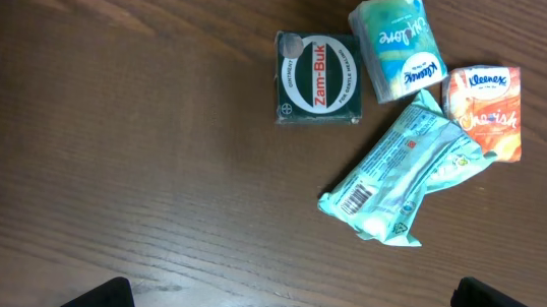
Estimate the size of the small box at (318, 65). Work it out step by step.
True size ≈ 6.4 cm
Endpoints: (318, 34), (318, 123)
Size in pixels = 123 - 34 = 89 px
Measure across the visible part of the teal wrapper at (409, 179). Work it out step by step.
True size ≈ 10.9 cm
Endpoints: (358, 234), (459, 127)
Size in pixels = √((459 - 358)² + (234 - 127)²) = 147 px
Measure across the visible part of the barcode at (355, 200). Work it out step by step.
True size ≈ 2.3 cm
Endpoints: (346, 213), (365, 188)
Size in pixels = √((365 - 346)² + (213 - 188)²) = 31 px
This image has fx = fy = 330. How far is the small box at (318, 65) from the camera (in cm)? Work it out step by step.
Distance = focal length · true size / size in pixels = 330 · 6.4 / 89 = 23.7 cm
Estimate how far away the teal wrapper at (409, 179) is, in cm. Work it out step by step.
Distance = focal length · true size / size in pixels = 330 · 10.9 / 147 = 24.5 cm
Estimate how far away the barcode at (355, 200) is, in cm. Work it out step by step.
Distance = focal length · true size / size in pixels = 330 · 2.3 / 31 = 24.5 cm
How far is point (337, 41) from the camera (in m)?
0.238
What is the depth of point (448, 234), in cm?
28.3
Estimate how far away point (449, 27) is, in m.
0.278
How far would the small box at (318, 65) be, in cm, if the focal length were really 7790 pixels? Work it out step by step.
Distance = focal length · true size / size in pixels = 7790 · 6.4 / 89 = 560.2 cm
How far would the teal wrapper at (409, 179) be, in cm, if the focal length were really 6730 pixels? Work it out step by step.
Distance = focal length · true size / size in pixels = 6730 · 10.9 / 147 = 499.0 cm
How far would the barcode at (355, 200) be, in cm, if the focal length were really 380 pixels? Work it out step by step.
Distance = focal length · true size / size in pixels = 380 · 2.3 / 31 = 28.2 cm
